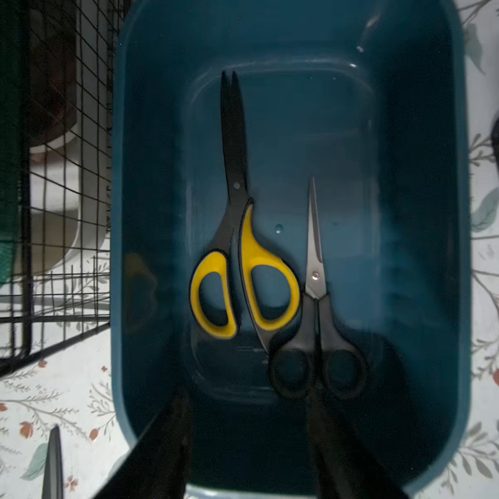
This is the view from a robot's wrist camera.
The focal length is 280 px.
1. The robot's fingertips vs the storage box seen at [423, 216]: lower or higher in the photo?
In the photo, the robot's fingertips appear lower than the storage box seen at [423, 216].
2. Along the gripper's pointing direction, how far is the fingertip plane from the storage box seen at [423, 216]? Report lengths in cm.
8.4 centimetres more.
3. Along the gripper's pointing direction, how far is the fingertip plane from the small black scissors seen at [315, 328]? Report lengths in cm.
8.1 centimetres more.
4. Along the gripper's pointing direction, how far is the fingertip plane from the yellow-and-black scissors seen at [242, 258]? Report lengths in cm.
10.2 centimetres more.
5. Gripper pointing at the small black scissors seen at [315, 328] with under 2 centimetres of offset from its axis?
no
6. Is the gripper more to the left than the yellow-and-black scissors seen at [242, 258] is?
no
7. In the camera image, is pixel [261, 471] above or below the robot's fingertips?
In the camera image, pixel [261, 471] is below the robot's fingertips.
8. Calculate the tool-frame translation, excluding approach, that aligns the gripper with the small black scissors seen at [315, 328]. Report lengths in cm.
Go 3.5 centimetres right and 4.0 centimetres down.
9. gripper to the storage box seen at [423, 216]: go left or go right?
I'd say right.
